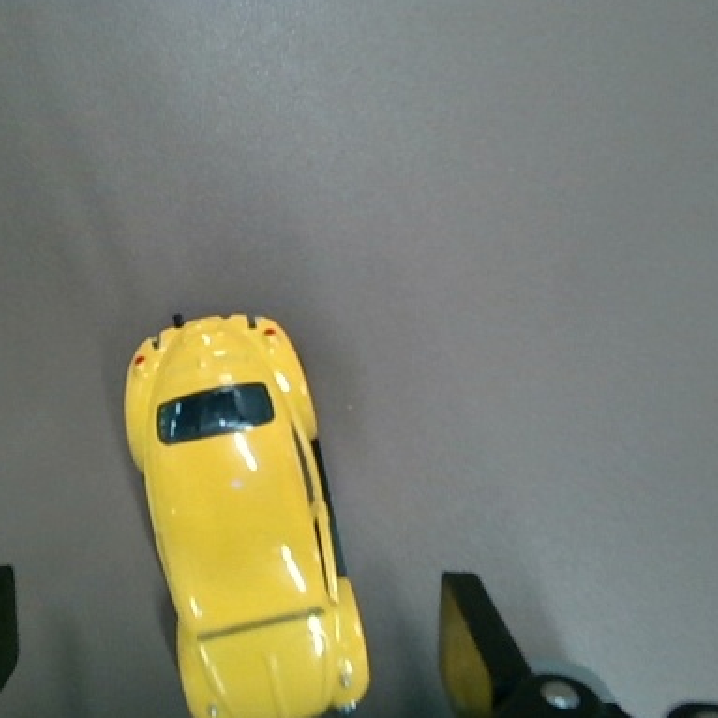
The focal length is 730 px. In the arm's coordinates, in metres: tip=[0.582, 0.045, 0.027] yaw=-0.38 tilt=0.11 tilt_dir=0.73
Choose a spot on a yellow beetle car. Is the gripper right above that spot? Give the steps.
Yellow beetle car: pixel (242, 529)
Where the gripper would land: (234, 584)
Gap right in the picture ≈ 0.002 m
Gap up in the picture ≈ 0.013 m
Picture right, in the arm's axes = (cos(yaw), sin(yaw)) = (cos(-0.38), sin(-0.38)) = (0.929, -0.371)
Picture up, in the arm's axes = (-sin(yaw), cos(yaw)) = (0.371, 0.929)
Move = gap right · picture right + gap up · picture up = 0.002 · (0.929, -0.371) + 0.013 · (0.371, 0.929) = (0.007, 0.011) m
Target = tip + move = (0.582, 0.045) + (0.007, 0.011) = (0.589, 0.056) m
Distance to move = √(0.007² + 0.011²) = 0.013 m
Lined up (within 0.02 m)? 0.013 < 0.02, so yes
